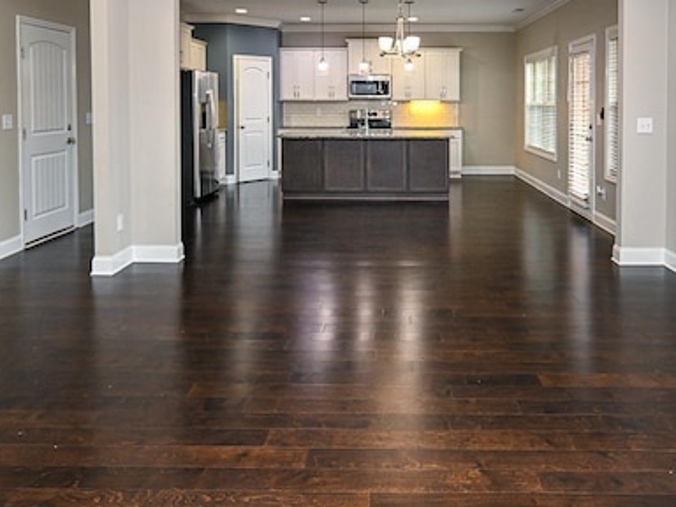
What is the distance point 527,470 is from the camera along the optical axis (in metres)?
3.41

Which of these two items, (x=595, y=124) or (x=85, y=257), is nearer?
(x=85, y=257)

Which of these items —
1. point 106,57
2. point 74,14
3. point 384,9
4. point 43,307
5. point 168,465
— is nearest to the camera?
point 168,465

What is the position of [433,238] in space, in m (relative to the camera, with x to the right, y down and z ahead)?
(0.91, -0.14, 9.65)

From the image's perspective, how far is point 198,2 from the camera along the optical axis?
13.7m

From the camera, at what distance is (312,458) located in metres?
3.57

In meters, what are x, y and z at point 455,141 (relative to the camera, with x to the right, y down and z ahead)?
(1.99, -1.89, 17.36)

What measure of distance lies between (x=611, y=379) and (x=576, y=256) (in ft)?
12.9

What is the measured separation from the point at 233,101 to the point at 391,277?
8.90m

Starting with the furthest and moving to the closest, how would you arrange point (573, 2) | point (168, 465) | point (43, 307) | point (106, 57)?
point (573, 2) > point (106, 57) > point (43, 307) > point (168, 465)

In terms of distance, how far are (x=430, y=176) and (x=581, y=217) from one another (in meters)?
2.83

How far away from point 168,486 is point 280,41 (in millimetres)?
14411

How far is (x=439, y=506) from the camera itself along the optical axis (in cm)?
311

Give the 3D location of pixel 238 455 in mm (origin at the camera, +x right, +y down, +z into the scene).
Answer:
(-351, 712, 3621)

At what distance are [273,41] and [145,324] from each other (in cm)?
1152

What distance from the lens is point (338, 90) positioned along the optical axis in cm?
1707

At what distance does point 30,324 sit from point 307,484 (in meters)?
3.02

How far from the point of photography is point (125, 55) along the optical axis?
8.07 meters

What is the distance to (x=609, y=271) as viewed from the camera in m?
7.66

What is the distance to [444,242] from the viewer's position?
9.39m

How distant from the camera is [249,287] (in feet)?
23.2

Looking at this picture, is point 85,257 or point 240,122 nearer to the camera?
point 85,257

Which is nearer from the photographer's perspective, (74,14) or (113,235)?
(113,235)
